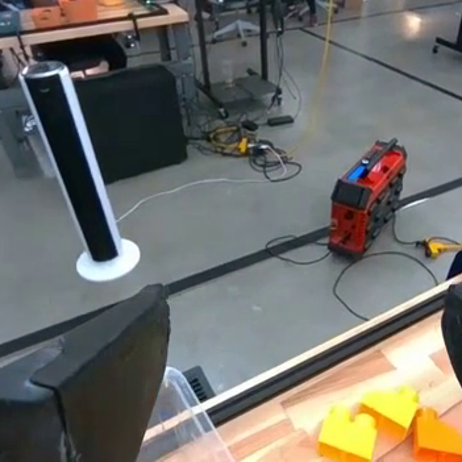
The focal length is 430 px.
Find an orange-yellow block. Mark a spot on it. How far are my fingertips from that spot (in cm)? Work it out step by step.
Where the fingertips would meet: at (309, 303), depth: about 11.0 cm
Orange-yellow block: at (346, 436), depth: about 51.0 cm
Forward = object depth - fingertip depth = 51.0 - 11.0 = 40.0 cm
Right of the fingertips: about 8.3 cm
Down from the fingertips: about 23.0 cm
Total distance = sqrt(forward^2 + right^2 + down^2) = sqrt(40.0^2 + 8.3^2 + 23.0^2) = 46.9 cm
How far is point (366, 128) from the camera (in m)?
3.146
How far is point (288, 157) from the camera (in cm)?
284.1
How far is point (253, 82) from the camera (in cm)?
356.9
